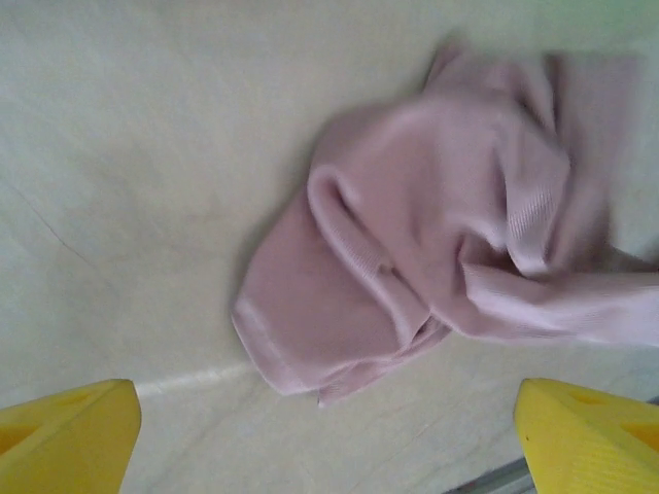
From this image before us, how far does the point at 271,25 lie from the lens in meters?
0.22

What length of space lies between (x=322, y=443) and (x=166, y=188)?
0.648 ft

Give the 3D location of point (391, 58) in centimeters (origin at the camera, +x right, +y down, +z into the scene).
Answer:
(4.3, -12.0, 25.3)

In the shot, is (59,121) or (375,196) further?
(375,196)

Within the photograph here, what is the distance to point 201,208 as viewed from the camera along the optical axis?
218 mm

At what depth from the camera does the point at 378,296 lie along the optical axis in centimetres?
24.2

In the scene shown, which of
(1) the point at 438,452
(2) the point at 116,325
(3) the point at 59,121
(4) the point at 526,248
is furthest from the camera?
(1) the point at 438,452

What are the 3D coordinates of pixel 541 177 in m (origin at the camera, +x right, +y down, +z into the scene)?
(0.122, -0.040, 0.226)

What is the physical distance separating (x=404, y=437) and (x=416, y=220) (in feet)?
0.58

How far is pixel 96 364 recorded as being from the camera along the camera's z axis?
0.21 meters

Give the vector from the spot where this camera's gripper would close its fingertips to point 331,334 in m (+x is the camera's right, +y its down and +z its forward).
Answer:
(0.004, 0.016, 0.147)

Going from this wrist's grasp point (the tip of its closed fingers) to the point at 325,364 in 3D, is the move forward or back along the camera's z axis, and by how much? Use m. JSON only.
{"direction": "forward", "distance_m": 0.144}

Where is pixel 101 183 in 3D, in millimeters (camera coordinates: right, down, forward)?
(-108, -32, 196)

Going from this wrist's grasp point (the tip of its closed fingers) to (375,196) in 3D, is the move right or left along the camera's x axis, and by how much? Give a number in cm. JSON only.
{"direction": "right", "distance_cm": 2.8}

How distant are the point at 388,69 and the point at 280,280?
148mm

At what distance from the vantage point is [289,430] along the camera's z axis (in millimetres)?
266

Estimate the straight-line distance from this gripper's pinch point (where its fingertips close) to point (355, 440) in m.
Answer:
0.23

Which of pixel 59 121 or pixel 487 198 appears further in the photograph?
pixel 487 198

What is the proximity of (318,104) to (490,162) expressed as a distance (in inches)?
4.15

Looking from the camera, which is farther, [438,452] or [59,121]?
[438,452]

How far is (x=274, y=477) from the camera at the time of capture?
0.27m

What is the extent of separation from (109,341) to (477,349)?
269 mm

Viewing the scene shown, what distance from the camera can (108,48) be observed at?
18.8 centimetres

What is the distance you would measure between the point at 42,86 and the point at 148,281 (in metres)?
0.10

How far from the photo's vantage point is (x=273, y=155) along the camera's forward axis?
0.23 m

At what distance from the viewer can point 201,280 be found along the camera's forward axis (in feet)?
0.74

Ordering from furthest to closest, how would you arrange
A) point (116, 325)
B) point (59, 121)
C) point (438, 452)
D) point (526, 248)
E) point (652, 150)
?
point (652, 150) > point (438, 452) > point (526, 248) > point (116, 325) > point (59, 121)
